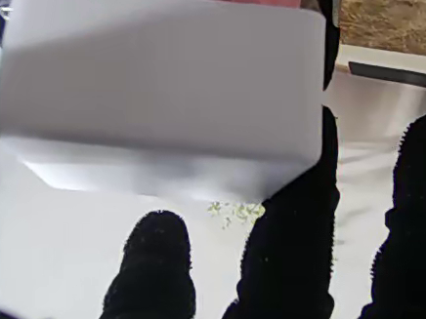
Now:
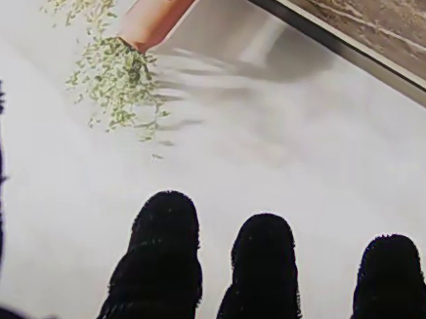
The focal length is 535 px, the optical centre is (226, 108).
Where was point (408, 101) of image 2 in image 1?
out of view
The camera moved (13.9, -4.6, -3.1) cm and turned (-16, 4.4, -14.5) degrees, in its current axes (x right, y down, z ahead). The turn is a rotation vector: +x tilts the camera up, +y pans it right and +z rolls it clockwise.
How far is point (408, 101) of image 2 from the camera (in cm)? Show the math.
In image 1: out of view, so can't triangulate
Estimated depth ≈ 63.4 cm
